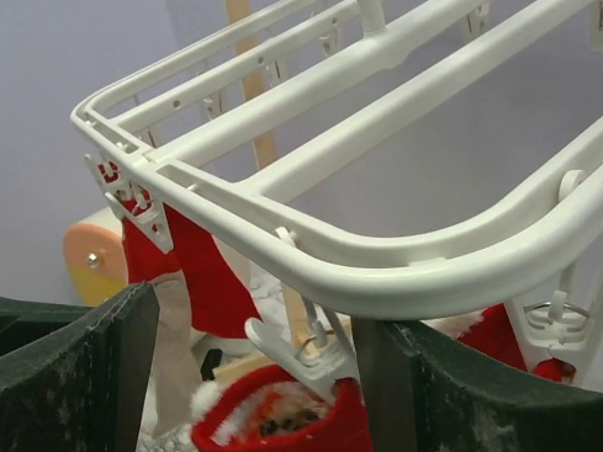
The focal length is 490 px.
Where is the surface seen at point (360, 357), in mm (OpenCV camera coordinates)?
(16, 37, 135)

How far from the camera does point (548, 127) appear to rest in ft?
1.628

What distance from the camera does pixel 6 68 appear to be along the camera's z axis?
0.668 meters

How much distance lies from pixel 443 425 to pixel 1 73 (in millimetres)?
786

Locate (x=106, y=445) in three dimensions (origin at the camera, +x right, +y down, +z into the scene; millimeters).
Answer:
(-42, 47, 100)

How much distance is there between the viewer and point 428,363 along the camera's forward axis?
0.084 meters

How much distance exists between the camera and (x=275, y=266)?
0.130 meters

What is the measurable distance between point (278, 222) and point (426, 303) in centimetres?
5.3

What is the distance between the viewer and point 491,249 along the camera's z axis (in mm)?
107

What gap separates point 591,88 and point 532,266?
0.430 metres

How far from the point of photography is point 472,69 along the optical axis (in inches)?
8.17

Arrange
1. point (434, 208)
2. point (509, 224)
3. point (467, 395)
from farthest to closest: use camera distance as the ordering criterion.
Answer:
point (434, 208) → point (509, 224) → point (467, 395)

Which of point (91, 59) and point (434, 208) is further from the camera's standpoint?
point (91, 59)

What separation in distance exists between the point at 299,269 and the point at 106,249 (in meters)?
0.559

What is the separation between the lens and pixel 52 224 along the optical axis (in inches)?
29.97

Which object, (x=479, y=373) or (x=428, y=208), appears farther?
(x=428, y=208)

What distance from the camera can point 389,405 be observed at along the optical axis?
0.104m
